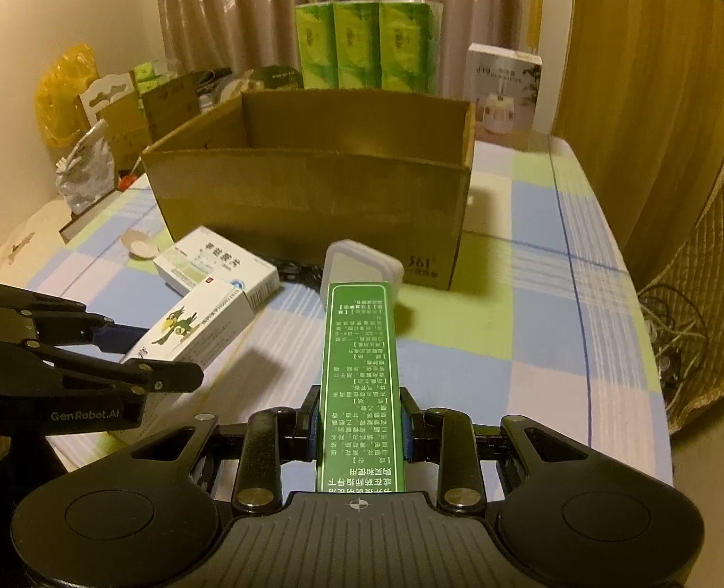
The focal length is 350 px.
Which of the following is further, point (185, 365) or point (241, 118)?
point (241, 118)

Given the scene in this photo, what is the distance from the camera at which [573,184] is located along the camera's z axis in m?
0.50

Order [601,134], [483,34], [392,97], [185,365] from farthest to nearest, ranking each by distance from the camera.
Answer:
1. [483,34]
2. [601,134]
3. [392,97]
4. [185,365]

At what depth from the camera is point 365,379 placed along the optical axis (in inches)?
4.62

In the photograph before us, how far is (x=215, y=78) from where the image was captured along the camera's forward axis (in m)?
1.34

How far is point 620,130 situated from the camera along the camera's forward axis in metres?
0.57

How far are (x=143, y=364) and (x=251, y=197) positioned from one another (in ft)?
0.65

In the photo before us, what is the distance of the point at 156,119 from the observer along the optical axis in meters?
1.04

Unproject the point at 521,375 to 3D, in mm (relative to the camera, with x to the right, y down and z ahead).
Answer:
(128, 64, 259)

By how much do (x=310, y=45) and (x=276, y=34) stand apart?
42.94 inches

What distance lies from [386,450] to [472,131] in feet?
0.95

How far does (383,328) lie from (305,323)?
0.586 ft

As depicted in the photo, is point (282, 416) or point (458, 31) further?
point (458, 31)

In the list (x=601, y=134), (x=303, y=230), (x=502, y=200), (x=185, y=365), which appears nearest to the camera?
(x=185, y=365)

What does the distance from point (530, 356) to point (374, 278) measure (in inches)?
5.74

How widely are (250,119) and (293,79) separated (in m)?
0.28

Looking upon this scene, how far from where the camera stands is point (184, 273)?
1.005ft

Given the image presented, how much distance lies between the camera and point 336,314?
0.14 meters

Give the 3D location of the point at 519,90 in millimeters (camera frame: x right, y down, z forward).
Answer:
(270, -352, 495)

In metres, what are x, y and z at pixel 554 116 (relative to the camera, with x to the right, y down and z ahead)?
(0.422, -0.397, 0.630)

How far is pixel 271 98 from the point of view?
43.3 centimetres

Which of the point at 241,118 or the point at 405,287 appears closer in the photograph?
the point at 405,287

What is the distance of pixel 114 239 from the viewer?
41.0 cm
